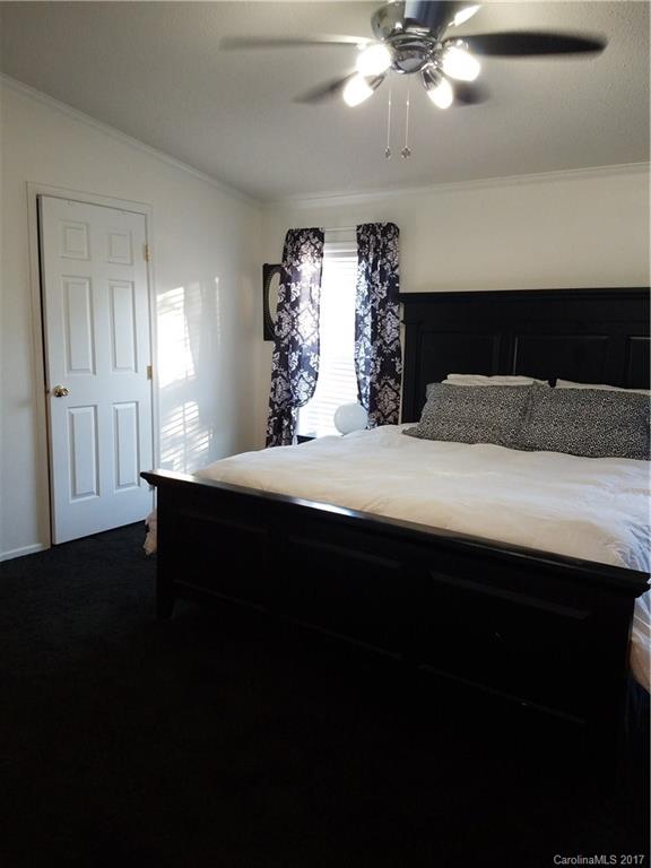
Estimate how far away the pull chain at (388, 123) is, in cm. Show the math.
Endpoints: (389, 87), (388, 159)
True span: about 25.4 cm
Apparent span = sqrt((389 - 388)^2 + (159 - 87)^2) = 72 px
Focal length: about 650 px
Distance from the camera = focal length * true span / apparent span = 650 * 25.4 / 72 = 229.3 cm
